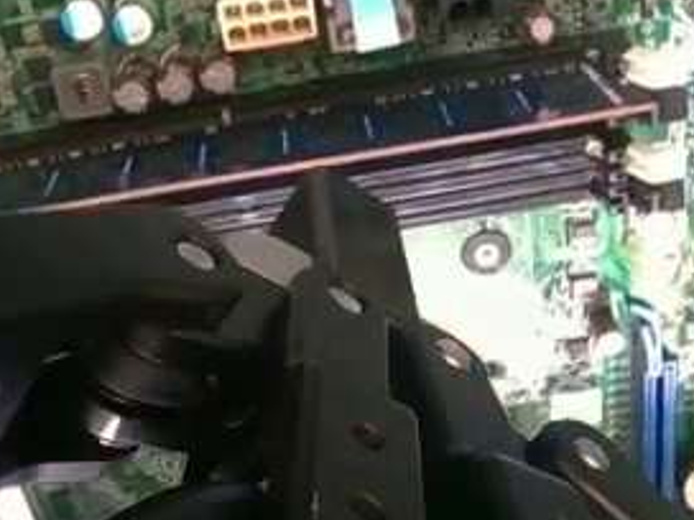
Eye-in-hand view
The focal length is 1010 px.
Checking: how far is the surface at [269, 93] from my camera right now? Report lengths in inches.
8.2 inches
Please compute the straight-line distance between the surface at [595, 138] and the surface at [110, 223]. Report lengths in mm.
136 millimetres
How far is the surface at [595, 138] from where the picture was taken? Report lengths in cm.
21.7 centimetres
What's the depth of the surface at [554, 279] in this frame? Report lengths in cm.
24.2 centimetres
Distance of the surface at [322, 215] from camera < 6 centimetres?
nope
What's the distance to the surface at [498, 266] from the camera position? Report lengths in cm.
23.9 centimetres
